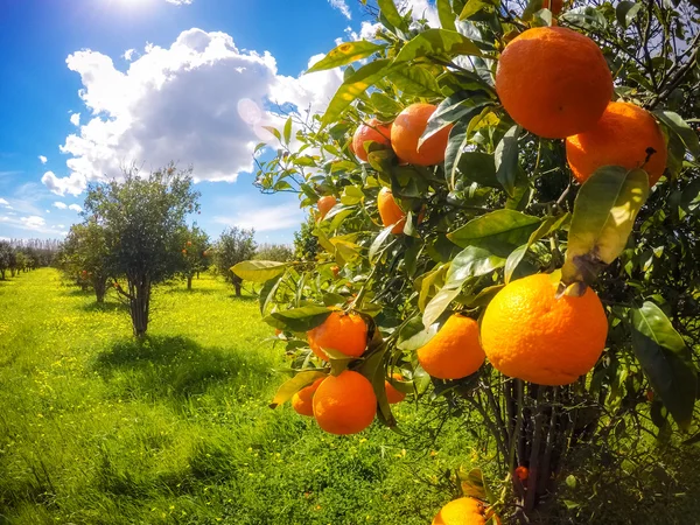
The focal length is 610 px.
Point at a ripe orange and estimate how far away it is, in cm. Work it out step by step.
Location: (543, 331)
Opposite edges: (482, 323), (604, 340)
Apparent span = √((604 - 482)² + (340 - 323)²) = 123 px
Actual span ≈ 8.0 cm
Depth = focal length · actual span / apparent span = 610 · 8.0 / 123 = 39.7 cm
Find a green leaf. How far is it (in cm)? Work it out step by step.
Location: (665, 362)
Opposite edges: (642, 306), (690, 425)
Apparent span = √((690 - 642)² + (425 - 306)²) = 128 px
Actual span ≈ 8.3 cm
Depth = focal length · actual span / apparent span = 610 · 8.3 / 128 = 39.6 cm
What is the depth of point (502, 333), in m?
0.399
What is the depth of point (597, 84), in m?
0.389
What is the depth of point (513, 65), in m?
0.394
